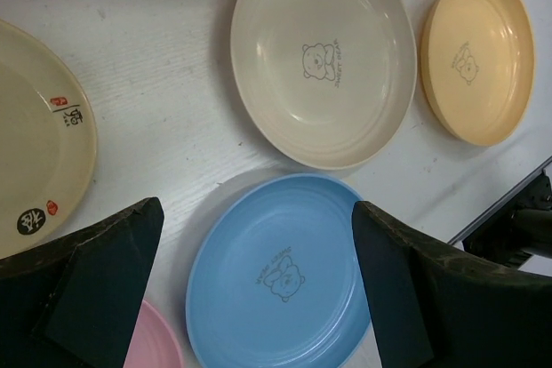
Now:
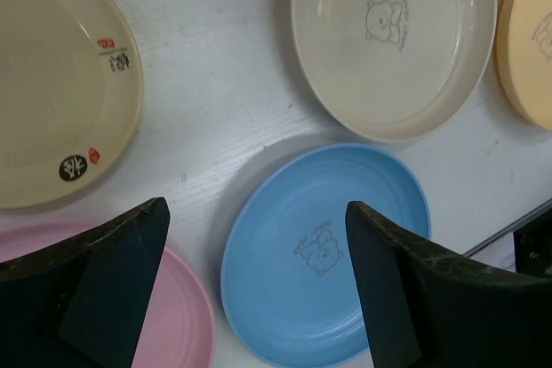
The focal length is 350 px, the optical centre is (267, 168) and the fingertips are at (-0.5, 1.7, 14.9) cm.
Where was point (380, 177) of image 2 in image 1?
[331, 202]
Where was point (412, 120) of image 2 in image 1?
[354, 147]
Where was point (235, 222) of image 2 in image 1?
[195, 258]
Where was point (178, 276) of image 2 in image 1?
[144, 318]
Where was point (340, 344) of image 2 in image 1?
out of view
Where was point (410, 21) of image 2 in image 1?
[342, 60]
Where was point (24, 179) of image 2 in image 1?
out of view
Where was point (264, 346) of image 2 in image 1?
out of view
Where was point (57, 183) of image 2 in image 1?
[15, 238]
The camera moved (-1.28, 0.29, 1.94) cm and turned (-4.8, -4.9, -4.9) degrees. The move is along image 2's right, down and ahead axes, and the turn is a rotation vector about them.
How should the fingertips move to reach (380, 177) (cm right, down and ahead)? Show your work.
In image 1: (331, 202)
Lens distortion: small
Corrected for the turn = (331, 202) rotated by (4.8, 4.9, 4.9) degrees = (360, 180)
Shift in x = 360 - 380 = -20 px
Pixels from centre = 360 - 267 = 93 px
Depth = (focal length * move right - pixels from centre * move ahead) / shift = (350 * (-1.28) - 93 * 1.94) / (-20) = (-448 - 180.42) / (-20) = -628.42 / (-20) = 31.4 cm
Right of the camera = (x - centre x) * depth / focal length = (380 - 267) * 31.4 / 350 = 10.1 cm
Down from the camera = (y - centre y) * depth / focal length = (177 - 168) * 31.4 / 350 = 0.8 cm
Offset = (right, down, depth) - fingertips = (10.1, 0.8, 31.4) - (-0.5, 1.7, 14.9) = (10.6, -0.9, 16.5) cm
Is that point where the fingertips would close? no
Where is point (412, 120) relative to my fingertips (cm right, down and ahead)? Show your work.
In image 1: (354, 147)
Lens distortion: small
Corrected for the turn = (354, 147) rotated by (4.8, 4.9, 4.9) degrees = (390, 126)
Shift in x = 390 - 412 = -22 px
Pixels from centre = 390 - 267 = 123 px
Depth = (focal length * move right - pixels from centre * move ahead) / shift = (350 * (-1.28) - 123 * 1.94) / (-22) = (-448 - 238.62) / (-22) = -686.62 / (-22) = 31.2 cm
Right of the camera = (x - centre x) * depth / focal length = (412 - 267) * 31.2 / 350 = 12.9 cm
Down from the camera = (y - centre y) * depth / focal length = (120 - 168) * 31.2 / 350 = -4.3 cm
Offset = (right, down, depth) - fingertips = (12.9, -4.3, 31.2) - (-0.5, 1.7, 14.9) = (13.4, -6.0, 16.3) cm
Is that point where the fingertips would close? no
